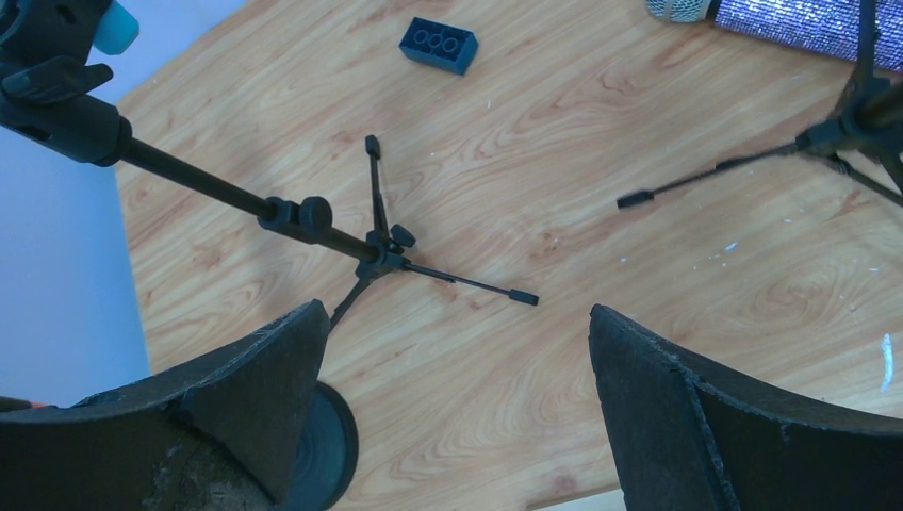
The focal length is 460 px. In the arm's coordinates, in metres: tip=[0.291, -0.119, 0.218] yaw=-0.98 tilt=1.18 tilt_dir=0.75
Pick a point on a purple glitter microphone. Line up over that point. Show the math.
Purple glitter microphone: at (814, 26)
Going straight down, the gripper lands at: (557, 353)
Offset right in the picture: about 0.181 m
Offset up in the picture: about 0.205 m
Picture right, in the arm's axes = (cos(yaw), sin(yaw)) = (cos(-0.98), sin(-0.98)) = (0.557, -0.830)
Picture up, in the arm's axes = (-sin(yaw), cos(yaw)) = (0.830, 0.557)
Move = offset right * picture right + offset up * picture up = 0.181 * (0.557, -0.830) + 0.205 * (0.830, 0.557) = (0.271, -0.036) m
New position = tip + move = (0.291, -0.119) + (0.271, -0.036) = (0.562, -0.155) m
Distance to move = sqrt(0.271^2 + (-0.036)^2) = 0.273 m
Lined up already (within 0.02 m)? 0.273 >= 0.02, so no
